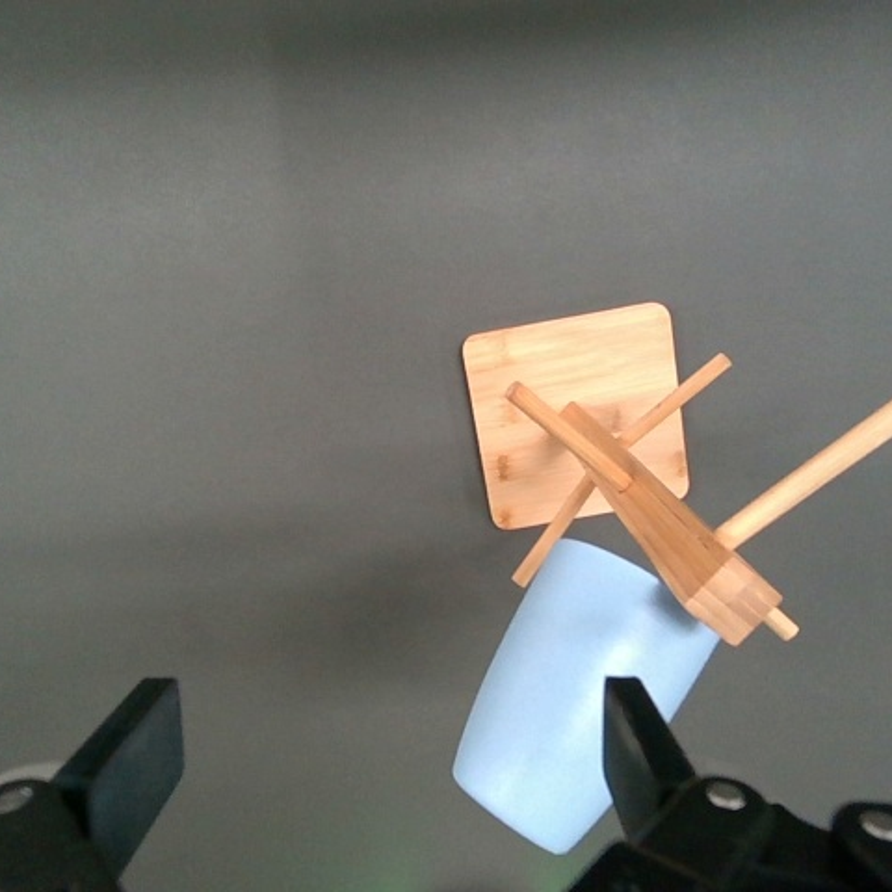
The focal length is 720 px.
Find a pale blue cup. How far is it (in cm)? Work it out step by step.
Location: (595, 617)
Edge pixels: (497, 817), (649, 574)
Span in the image = √((649 - 497)² + (817 - 574)²) = 287 px
True span ≈ 10.9 cm
Distance = focal length · true span / span in the image = 720 · 10.9 / 287 = 27.3 cm
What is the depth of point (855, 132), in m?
0.531
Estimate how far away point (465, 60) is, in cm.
52.4
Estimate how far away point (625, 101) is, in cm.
52.9
